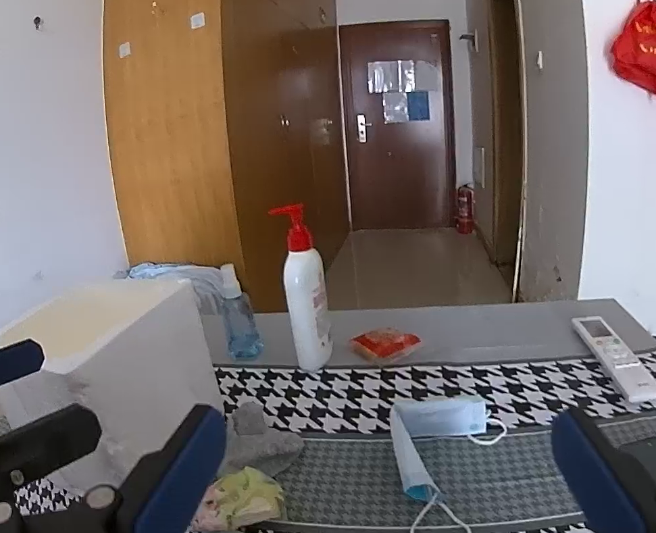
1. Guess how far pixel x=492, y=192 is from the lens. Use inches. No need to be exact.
It's roughly 111 inches from the lens.
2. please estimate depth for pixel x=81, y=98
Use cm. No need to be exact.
The depth is 136 centimeters.
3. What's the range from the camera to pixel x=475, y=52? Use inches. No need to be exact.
Pixel x=475, y=52 sits about 118 inches away.
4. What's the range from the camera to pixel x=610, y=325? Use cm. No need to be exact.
I'd estimate 50 centimeters.
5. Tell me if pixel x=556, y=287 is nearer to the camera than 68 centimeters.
no
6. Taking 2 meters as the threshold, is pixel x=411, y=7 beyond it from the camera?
yes
